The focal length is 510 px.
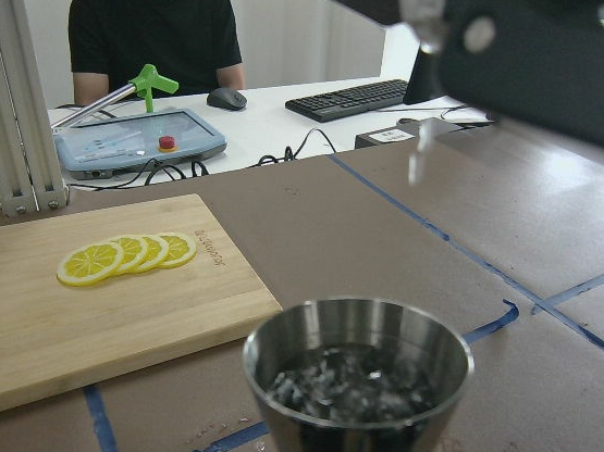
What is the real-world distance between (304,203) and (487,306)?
0.845 ft

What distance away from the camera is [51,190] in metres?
0.57

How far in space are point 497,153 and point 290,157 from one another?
0.34 meters

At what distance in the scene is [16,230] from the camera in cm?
51.3

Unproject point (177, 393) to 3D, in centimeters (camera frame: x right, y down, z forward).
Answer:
(-9.1, 12.3, 36.9)

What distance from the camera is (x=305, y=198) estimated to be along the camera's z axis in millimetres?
650

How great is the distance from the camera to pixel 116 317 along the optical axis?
41.1cm

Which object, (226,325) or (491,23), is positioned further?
(226,325)

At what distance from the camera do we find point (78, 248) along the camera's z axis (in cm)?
49.4

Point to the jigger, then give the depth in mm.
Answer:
(357, 385), 140 mm

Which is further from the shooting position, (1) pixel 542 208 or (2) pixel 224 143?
(2) pixel 224 143

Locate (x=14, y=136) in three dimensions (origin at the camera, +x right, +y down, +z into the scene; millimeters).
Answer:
(-294, -92, 525)

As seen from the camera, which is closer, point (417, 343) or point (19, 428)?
point (417, 343)

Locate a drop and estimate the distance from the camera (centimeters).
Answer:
(414, 175), 72.9 centimeters

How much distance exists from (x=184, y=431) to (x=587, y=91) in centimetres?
33.8

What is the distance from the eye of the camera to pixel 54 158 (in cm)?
55.4

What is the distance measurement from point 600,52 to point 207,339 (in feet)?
1.23

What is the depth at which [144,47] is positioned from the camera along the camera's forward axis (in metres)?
1.41

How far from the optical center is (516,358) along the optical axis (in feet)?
1.37
